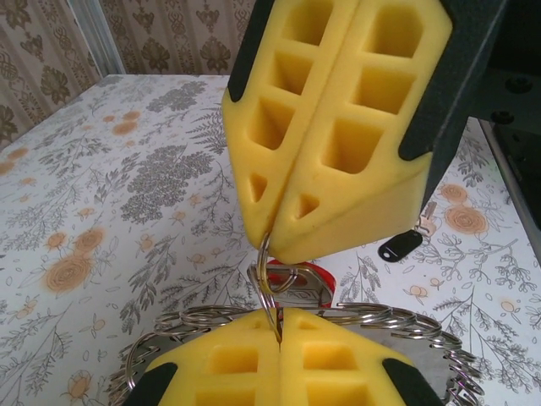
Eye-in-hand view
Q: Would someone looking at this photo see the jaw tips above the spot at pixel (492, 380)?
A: yes
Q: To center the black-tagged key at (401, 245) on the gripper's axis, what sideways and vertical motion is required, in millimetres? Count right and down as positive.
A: (119, 101)
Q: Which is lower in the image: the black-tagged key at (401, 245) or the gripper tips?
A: the gripper tips
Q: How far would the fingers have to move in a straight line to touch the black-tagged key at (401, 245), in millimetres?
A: 250
